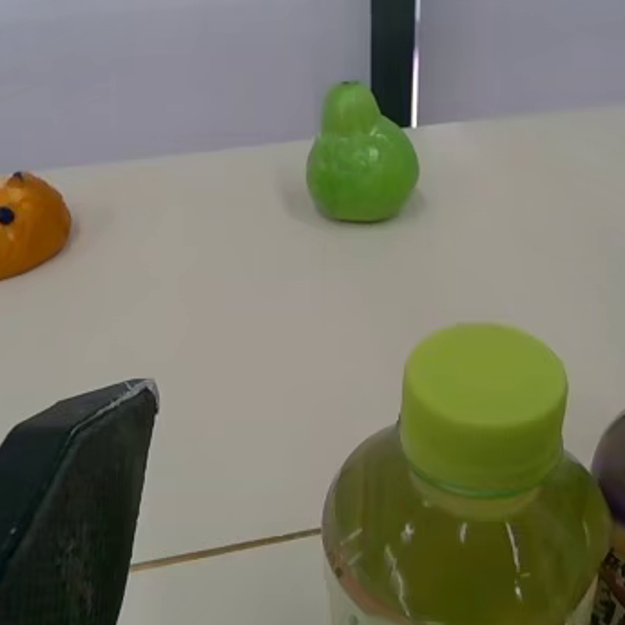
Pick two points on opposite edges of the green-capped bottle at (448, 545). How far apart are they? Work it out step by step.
Actual span ≈ 5.7 cm
Opposite edges: (323, 545), (607, 545)
Span in the image = 607 - 323 = 284 px
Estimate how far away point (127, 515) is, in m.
0.09
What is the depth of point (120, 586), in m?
0.08
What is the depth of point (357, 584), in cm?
13.9
